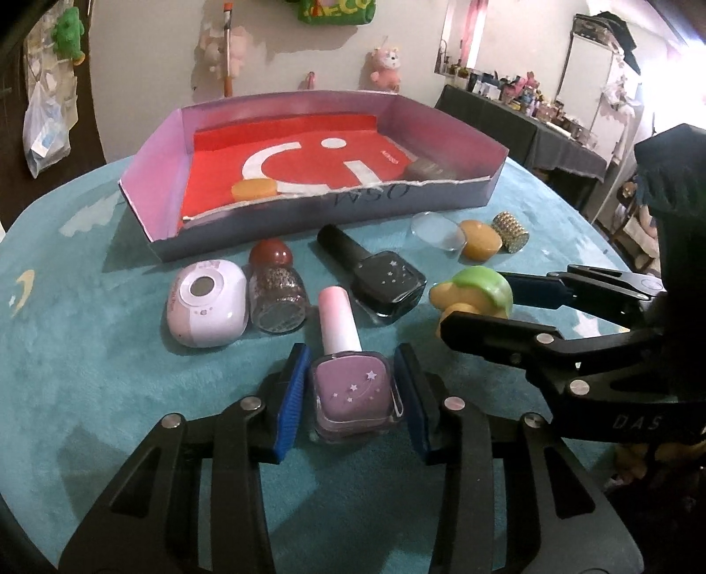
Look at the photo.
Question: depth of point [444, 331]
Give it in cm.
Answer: About 11.6cm.

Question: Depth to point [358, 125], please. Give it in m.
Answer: About 0.339m.

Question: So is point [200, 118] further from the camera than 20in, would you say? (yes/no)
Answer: No.

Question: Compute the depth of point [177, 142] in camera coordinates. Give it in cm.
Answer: About 22.7cm.

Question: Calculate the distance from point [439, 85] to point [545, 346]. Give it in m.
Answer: About 1.655m.

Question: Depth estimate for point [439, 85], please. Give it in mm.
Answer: About 1195mm.

